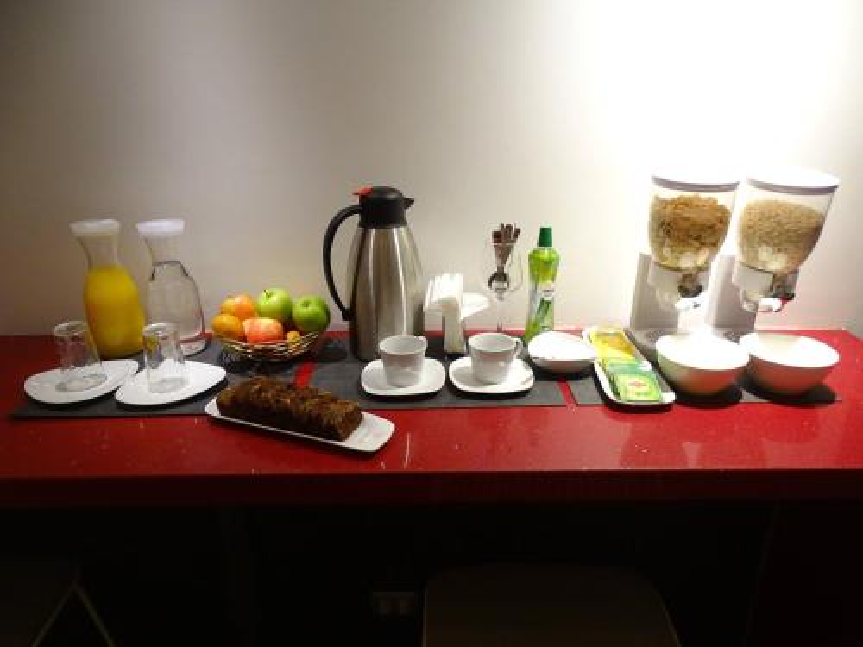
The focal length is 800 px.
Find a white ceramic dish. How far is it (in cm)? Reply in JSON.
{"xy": [352, 442], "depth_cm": 119.8}
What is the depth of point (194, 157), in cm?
149.3
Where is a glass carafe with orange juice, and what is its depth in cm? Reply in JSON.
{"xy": [109, 290], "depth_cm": 145.4}
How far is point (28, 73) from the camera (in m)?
1.430
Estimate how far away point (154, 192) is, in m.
1.519
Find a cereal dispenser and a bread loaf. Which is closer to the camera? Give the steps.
Cereal dispenser: pixel (679, 249), depth ≈ 136.8 cm
Bread loaf: pixel (290, 408), depth ≈ 122.9 cm
Compare the depths: 122.9 < 136.8
Answer: bread loaf
